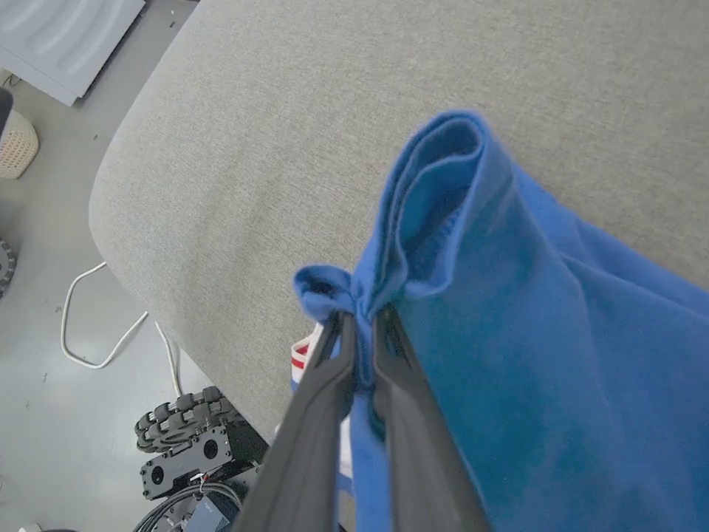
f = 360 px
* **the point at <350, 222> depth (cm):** 23.2
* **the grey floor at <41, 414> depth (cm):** 106.9
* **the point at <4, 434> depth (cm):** 111.8
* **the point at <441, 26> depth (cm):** 24.6
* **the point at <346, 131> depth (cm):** 25.1
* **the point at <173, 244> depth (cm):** 31.8
